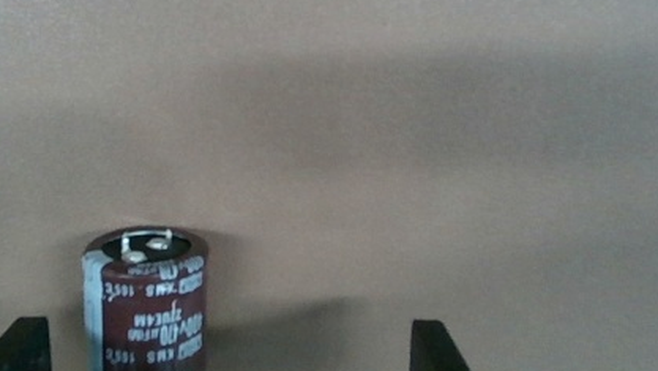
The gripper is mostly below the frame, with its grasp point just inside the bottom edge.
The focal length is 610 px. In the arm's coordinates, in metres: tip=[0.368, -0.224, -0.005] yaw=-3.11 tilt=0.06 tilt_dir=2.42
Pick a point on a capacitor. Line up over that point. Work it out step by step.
Capacitor: at (145, 273)
Going straight down, the gripper lands at: (230, 344)
Gap right in the picture ≈ -0.017 m
Gap up in the picture ≈ 0.033 m
Picture right, in the arm's axes = (cos(yaw), sin(yaw)) = (cos(-3.11), sin(-3.11)) = (-1.000, -0.032)
Picture up, in the arm's axes = (-sin(yaw), cos(yaw)) = (0.032, -1.000)
Move = gap right * picture right + gap up * picture up = -0.017 * (-1.000, -0.032) + 0.033 * (0.032, -1.000) = (0.018, -0.032) m
New position = tip + move = (0.368, -0.224) + (0.018, -0.032) = (0.386, -0.256) m
Distance to move = sqrt(0.018^2 + (-0.032)^2) = 0.037 m
Lined up to begin with (within 0.02 m)? 0.037 >= 0.02, so no
